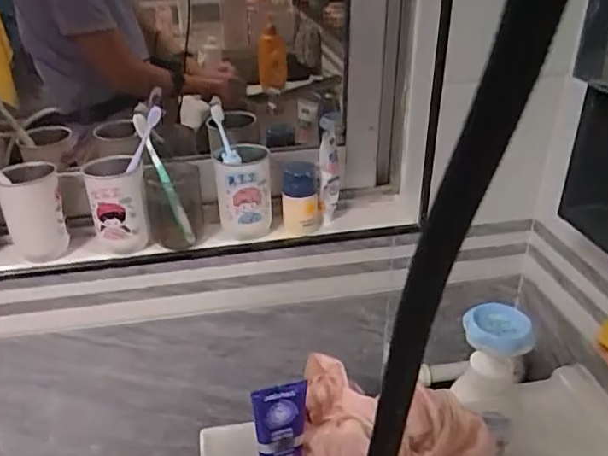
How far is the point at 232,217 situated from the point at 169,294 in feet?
0.47

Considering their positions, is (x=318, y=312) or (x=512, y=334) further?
(x=318, y=312)

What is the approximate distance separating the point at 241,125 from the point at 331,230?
0.31 metres

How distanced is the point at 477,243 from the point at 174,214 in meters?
0.47

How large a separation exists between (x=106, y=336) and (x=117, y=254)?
13.6cm

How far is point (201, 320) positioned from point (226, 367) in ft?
0.33

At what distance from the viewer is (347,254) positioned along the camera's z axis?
2.824ft

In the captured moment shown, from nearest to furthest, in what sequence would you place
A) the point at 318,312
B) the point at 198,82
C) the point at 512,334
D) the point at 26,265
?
the point at 512,334
the point at 26,265
the point at 318,312
the point at 198,82

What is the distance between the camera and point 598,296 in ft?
3.20

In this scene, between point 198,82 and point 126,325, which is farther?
point 198,82

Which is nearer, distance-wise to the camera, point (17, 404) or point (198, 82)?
point (17, 404)

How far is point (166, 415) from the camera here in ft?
3.00

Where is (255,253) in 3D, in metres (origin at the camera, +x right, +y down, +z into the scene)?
(-0.069, 0.036, 0.815)

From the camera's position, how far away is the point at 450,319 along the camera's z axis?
989 millimetres

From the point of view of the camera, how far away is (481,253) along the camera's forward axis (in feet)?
3.06

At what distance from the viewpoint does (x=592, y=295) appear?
97.8 cm

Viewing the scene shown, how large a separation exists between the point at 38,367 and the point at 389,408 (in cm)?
83.0

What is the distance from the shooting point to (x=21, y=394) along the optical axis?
32.60 inches

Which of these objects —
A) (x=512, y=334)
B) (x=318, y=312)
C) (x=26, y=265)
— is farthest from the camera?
(x=318, y=312)

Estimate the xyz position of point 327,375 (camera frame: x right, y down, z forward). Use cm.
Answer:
(2.9, 18.6, 72.7)

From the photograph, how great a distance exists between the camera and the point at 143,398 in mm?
891

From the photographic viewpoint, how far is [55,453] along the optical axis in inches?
35.44

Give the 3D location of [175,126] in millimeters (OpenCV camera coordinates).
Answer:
(-225, -177, 995)
